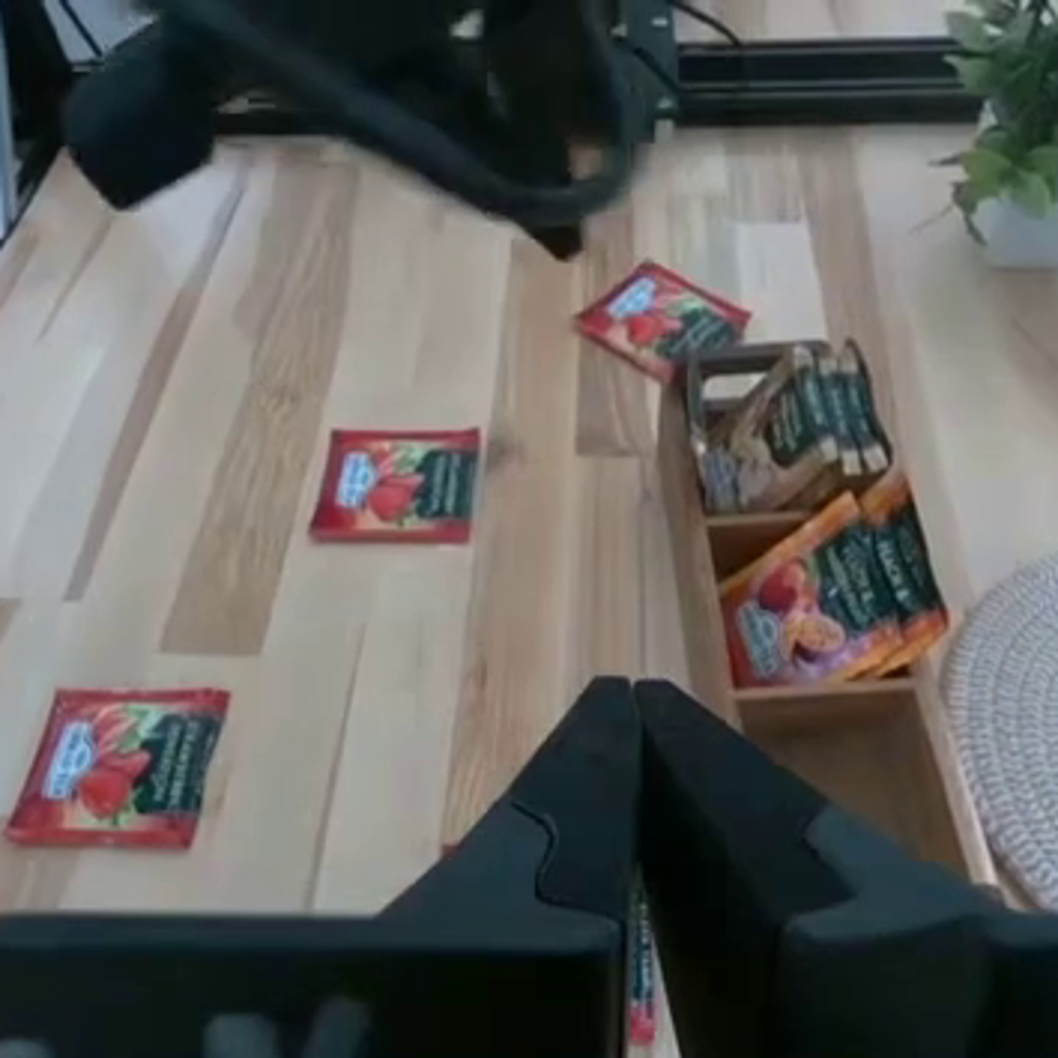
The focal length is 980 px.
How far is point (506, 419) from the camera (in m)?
0.49
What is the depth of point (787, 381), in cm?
40.7
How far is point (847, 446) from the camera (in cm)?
37.7
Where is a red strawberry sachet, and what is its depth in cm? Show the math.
Position in the image: (112, 787)
Edges: (32, 765), (206, 770)
Apparent size = sqrt((206 - 32)^2 + (770 - 765)^2) = 174 px
Actual size: about 7.2 cm
Distance = focal length * actual size / apparent size = 980 * 7.2 / 174 = 40.6 cm
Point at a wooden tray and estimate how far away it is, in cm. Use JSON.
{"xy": [856, 733], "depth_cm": 35.9}
